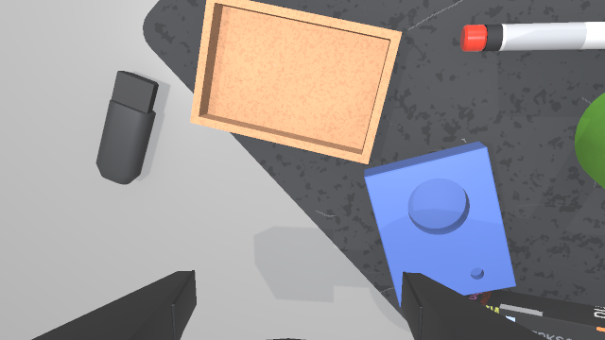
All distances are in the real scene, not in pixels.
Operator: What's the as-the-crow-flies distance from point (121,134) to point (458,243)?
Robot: 17.0 cm
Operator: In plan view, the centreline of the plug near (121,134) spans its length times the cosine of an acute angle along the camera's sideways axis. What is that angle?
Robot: 70°
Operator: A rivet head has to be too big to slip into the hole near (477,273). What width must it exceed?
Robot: 0.6 cm
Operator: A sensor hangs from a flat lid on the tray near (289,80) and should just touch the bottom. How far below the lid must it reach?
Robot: 1.2 cm
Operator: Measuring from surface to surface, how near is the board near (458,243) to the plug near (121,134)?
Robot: 10.8 cm
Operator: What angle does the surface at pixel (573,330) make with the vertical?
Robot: 65°
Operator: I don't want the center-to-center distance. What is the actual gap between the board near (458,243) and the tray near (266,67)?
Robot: 0.6 cm
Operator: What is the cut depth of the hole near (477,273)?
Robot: 0.4 cm
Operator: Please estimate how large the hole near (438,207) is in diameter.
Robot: 2.7 cm
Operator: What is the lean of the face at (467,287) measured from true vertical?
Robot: 90°
